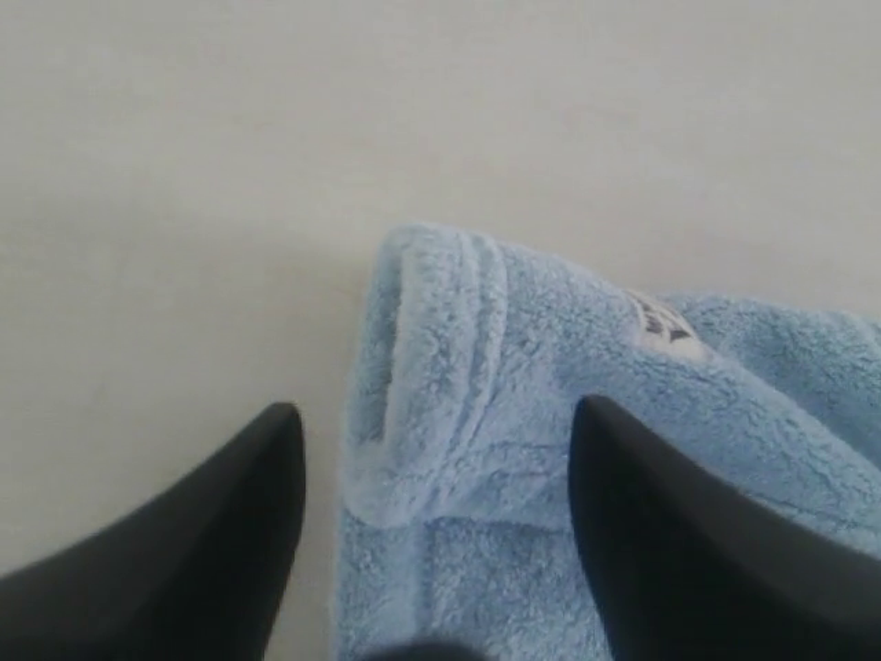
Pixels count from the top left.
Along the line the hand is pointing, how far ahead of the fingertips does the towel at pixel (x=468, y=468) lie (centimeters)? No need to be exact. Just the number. 2
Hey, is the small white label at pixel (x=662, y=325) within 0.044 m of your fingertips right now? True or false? false
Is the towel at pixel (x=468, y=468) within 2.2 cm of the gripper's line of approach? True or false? true
